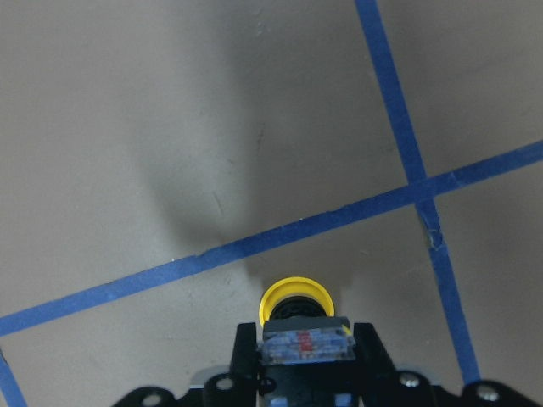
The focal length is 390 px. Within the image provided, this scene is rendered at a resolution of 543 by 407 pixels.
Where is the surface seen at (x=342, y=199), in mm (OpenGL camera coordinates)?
(35, 3, -204)

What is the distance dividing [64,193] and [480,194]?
21.4 cm

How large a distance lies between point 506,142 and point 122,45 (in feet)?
0.649

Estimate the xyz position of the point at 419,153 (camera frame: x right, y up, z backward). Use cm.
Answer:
(7.5, 2.7, -20.2)

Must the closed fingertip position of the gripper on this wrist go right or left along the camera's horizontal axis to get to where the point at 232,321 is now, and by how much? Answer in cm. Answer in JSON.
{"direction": "left", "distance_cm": 3.4}

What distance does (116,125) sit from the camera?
0.195 metres

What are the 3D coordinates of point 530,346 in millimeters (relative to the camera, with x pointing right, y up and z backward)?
(143, -79, -218)

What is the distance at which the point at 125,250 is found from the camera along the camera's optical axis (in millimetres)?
204

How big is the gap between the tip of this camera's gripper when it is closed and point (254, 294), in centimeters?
5.5

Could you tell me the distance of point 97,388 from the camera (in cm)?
21.4

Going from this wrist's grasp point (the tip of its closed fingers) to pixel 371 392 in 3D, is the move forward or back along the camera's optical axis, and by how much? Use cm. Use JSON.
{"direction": "back", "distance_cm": 3.6}

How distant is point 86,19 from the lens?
188mm

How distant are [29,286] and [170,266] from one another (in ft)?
0.244

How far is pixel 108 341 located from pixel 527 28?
26.9 centimetres

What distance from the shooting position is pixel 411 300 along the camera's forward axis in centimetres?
21.2

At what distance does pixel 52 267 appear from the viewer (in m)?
0.204

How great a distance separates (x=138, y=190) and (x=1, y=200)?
0.070 meters

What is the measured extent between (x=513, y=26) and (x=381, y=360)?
17.6 centimetres

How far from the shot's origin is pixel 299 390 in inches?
5.28

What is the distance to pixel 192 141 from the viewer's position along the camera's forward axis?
0.648 feet

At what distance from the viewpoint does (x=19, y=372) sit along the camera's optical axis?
0.212 m

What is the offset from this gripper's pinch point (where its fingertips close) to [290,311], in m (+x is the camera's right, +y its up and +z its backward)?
(-0.005, 0.008, -0.024)
